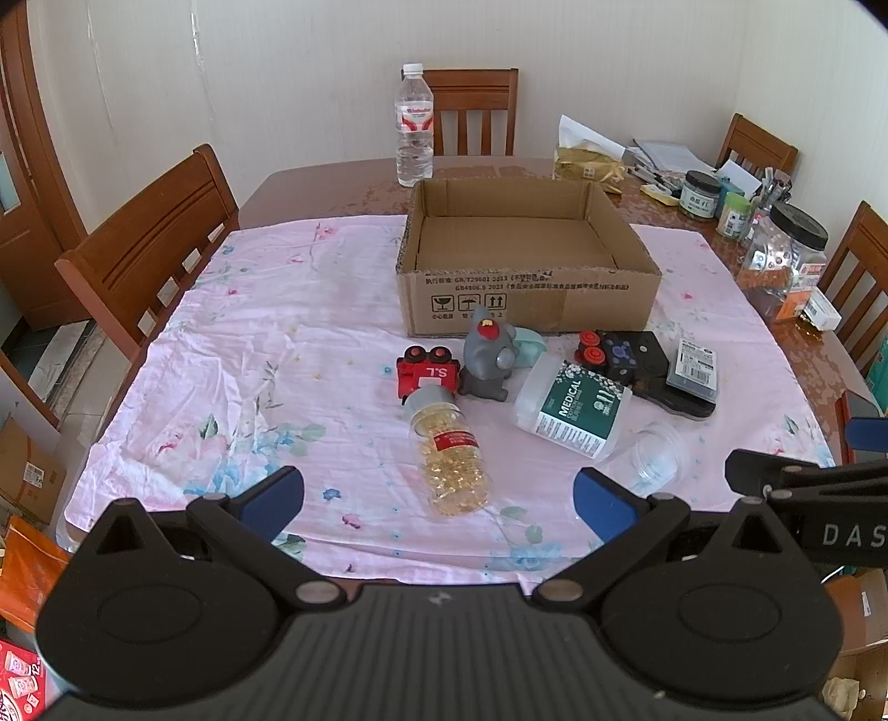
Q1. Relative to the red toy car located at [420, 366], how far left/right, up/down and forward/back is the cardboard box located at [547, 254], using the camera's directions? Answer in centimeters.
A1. 14.7 right / 14.0 up / 13.8 forward

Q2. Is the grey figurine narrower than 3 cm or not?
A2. no

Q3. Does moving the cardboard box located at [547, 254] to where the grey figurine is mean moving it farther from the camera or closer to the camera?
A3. closer

